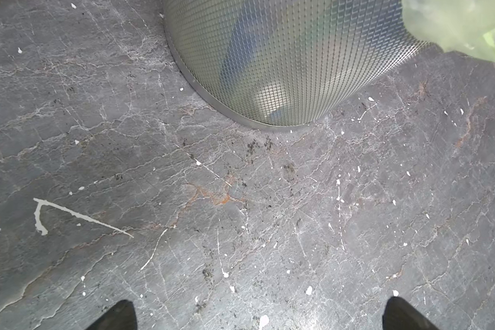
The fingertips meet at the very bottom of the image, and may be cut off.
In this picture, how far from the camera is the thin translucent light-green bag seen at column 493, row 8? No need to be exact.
4 inches
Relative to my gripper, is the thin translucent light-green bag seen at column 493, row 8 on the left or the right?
Right
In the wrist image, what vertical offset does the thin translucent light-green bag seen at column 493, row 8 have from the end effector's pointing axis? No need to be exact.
Up by 4 inches
